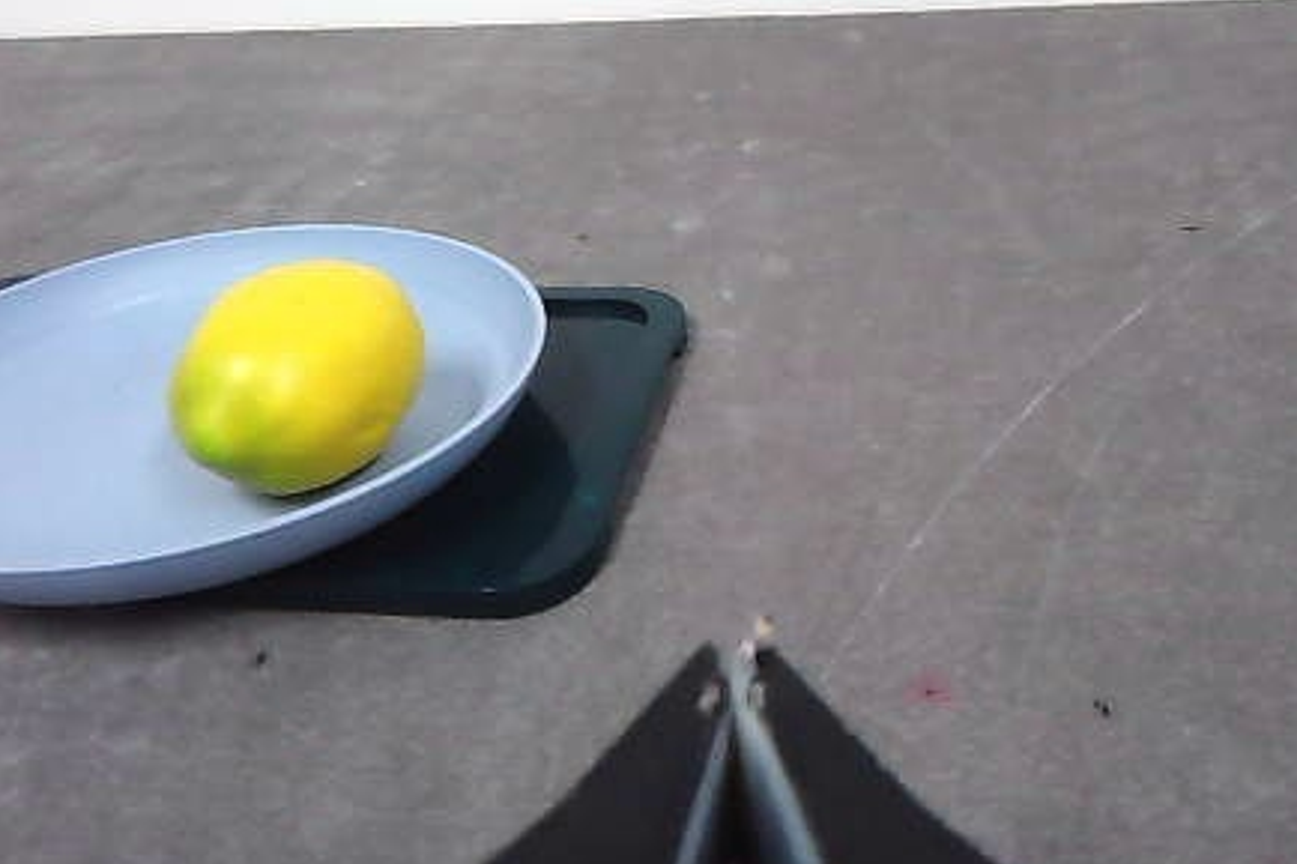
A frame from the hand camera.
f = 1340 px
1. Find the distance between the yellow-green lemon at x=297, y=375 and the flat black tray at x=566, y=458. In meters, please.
Close to 0.08 m.
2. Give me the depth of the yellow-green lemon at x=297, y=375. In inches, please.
About 13 in from the camera.
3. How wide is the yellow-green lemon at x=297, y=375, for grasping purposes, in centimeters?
Looks like 6 cm.
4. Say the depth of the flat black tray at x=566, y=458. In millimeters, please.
It's roughly 383 mm from the lens.
